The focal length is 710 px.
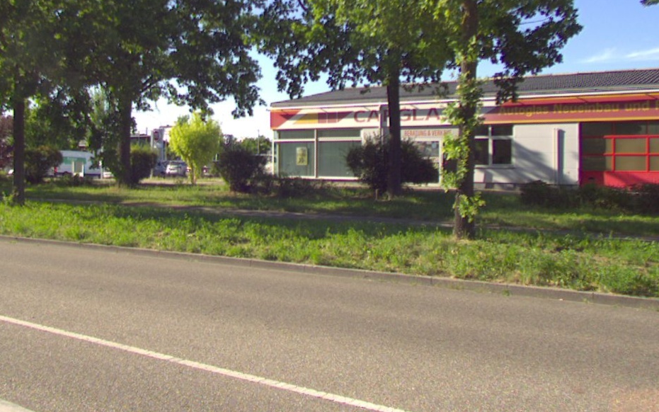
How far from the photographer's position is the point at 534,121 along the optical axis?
3124cm

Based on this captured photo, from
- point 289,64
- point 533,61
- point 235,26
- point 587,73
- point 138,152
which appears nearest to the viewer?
point 533,61

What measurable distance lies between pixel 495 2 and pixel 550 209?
33.0ft

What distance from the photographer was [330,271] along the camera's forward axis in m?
11.1

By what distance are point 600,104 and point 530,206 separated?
11248 millimetres

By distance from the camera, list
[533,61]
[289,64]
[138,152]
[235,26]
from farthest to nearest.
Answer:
[138,152] > [235,26] > [289,64] > [533,61]

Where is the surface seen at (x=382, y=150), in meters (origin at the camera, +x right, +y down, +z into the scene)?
(1.59, -1.72, 22.91)

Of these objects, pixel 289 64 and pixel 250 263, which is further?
pixel 289 64

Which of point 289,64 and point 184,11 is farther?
point 184,11

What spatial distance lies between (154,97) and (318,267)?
17332 millimetres

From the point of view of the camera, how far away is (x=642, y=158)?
98.1 ft

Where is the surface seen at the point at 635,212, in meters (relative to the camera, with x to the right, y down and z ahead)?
(7.46, 0.09, 19.51)

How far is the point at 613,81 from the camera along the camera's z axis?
3231 centimetres

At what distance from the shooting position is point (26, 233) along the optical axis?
14.9 meters

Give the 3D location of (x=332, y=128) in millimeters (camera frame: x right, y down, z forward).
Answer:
(78, -3730, 35565)

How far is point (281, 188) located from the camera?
24.7 meters

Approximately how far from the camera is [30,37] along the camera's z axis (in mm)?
15058

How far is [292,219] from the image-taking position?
19024 millimetres

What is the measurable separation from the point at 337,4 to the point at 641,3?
881cm

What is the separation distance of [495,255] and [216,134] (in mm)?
30908

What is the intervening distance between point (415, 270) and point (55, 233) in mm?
8038

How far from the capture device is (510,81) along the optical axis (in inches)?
774

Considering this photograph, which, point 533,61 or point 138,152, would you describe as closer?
point 533,61
